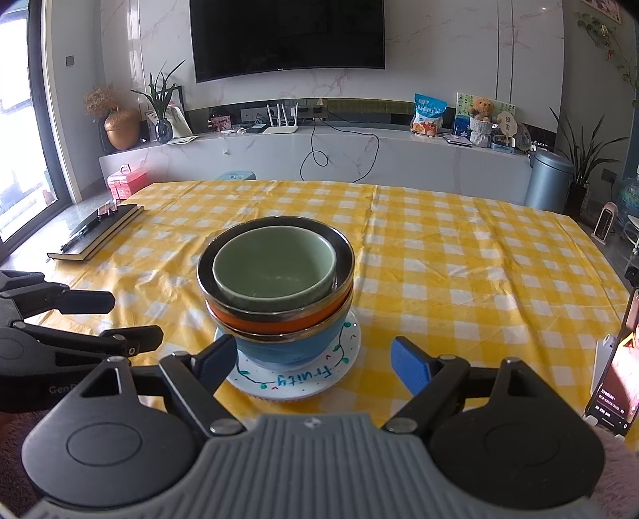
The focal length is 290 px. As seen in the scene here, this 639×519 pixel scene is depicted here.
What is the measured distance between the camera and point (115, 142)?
1.814 m

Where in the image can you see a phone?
(616, 371)

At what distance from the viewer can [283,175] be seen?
1715 mm

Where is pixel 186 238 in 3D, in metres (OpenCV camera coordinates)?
(-0.223, -0.052, 0.489)

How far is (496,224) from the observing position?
19.47 inches

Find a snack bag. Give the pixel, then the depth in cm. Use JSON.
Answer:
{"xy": [429, 113], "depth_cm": 147.4}

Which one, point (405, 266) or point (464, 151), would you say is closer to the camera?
point (405, 266)

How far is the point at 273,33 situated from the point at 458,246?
1669 mm

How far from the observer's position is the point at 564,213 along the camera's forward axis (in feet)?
4.293

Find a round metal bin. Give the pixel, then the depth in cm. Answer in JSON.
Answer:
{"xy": [547, 179], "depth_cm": 113.3}

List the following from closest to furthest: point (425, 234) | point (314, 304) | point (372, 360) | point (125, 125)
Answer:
point (314, 304)
point (372, 360)
point (425, 234)
point (125, 125)

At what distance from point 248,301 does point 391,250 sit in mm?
289

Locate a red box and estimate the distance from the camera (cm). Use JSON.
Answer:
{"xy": [126, 182], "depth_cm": 168.8}

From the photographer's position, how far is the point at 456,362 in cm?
8.9

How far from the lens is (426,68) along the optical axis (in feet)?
4.435

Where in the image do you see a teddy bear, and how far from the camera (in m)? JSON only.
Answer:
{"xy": [481, 107], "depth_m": 1.330}

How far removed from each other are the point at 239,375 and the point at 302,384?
0.194 ft

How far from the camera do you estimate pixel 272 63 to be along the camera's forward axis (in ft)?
4.768

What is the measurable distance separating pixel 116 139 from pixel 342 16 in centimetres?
183.5

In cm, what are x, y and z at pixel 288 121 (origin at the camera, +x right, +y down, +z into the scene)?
(-16.3, -90.4, 168.4)

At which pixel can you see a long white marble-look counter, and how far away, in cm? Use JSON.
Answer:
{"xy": [399, 156], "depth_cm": 149.6}

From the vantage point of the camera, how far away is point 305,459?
0.153 feet

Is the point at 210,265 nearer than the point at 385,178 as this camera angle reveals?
Yes
